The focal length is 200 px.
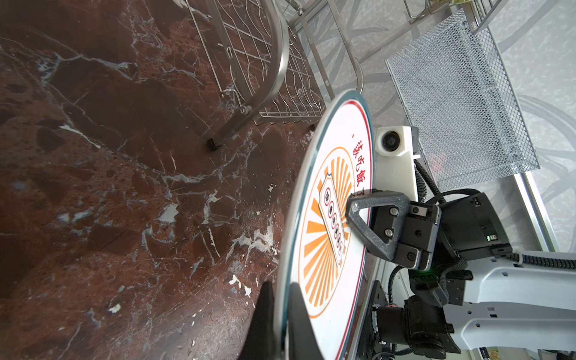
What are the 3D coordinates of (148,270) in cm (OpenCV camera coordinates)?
(-12.1, 7.5, 17.6)

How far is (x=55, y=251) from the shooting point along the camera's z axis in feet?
0.46

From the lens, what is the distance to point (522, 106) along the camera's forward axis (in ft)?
1.60

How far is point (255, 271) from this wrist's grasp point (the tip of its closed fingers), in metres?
0.18

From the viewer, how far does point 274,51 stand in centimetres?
17.9

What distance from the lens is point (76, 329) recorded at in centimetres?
13.6

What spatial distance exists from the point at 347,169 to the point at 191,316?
192 millimetres

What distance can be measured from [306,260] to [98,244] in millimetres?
164

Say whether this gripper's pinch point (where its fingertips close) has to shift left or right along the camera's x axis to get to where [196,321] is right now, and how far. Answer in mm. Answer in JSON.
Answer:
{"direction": "left", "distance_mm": 86}

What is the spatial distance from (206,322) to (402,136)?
27.3 cm

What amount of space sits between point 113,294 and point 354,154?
215mm

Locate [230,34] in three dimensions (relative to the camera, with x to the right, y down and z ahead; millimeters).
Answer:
(-103, -248, 370)

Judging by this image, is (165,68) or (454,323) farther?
(454,323)

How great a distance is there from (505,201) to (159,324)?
777 millimetres

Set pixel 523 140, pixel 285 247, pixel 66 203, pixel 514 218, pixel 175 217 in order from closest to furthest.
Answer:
pixel 285 247 < pixel 66 203 < pixel 175 217 < pixel 523 140 < pixel 514 218

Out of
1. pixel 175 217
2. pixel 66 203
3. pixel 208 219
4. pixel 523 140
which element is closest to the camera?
pixel 66 203

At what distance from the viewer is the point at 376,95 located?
2.070ft

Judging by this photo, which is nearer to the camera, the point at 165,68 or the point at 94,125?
the point at 94,125

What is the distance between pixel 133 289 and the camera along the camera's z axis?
0.16 metres

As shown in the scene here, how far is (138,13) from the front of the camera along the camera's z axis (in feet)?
0.79

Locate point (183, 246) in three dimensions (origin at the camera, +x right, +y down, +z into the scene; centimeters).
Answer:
(-10.4, 6.3, 20.3)

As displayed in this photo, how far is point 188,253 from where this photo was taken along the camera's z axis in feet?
0.67

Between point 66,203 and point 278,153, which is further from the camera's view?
point 278,153

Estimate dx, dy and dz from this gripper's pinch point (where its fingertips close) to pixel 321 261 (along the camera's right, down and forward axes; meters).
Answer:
(0.023, 0.001, 0.039)

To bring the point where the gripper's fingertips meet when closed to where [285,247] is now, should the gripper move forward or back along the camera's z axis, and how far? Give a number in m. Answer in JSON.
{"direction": "back", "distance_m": 0.026}

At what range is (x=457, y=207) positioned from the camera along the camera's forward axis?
242 mm

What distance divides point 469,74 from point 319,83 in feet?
1.34
